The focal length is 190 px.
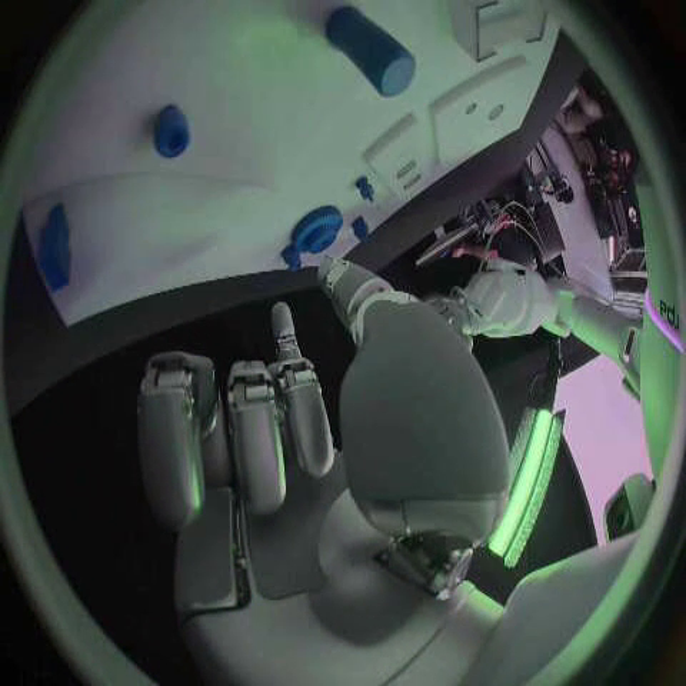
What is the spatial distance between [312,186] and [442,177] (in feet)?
0.747

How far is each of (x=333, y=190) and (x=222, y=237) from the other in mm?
109

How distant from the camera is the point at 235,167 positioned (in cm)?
8.7

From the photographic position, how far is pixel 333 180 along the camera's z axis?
15.2 cm

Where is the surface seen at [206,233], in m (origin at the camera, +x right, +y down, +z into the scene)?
(-0.101, -0.068, 0.120)

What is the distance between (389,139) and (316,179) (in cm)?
6.8

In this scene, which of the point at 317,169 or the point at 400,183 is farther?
the point at 400,183

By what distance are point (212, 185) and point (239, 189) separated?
0.068 feet

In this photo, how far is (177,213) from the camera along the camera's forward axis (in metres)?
0.086

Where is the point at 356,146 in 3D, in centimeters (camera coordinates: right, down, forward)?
(1.5, -12.4, 12.2)

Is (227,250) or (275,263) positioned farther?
(275,263)

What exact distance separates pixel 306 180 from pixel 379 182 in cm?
9.8

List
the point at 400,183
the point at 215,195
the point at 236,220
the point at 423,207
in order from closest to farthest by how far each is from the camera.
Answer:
the point at 215,195 → the point at 236,220 → the point at 400,183 → the point at 423,207

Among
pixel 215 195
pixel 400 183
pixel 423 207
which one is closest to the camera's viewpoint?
pixel 215 195

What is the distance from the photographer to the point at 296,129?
8.4 cm

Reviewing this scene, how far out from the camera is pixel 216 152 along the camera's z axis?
0.070m

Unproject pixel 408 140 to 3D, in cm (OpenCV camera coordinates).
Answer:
(6.2, -14.2, 12.7)

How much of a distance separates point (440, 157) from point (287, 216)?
0.190m

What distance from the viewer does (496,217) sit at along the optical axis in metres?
0.892

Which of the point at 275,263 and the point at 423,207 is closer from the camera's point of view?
the point at 275,263

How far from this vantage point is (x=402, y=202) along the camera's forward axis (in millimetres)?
263

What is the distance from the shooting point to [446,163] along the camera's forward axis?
19.0 cm

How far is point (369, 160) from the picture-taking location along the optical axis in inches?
5.44
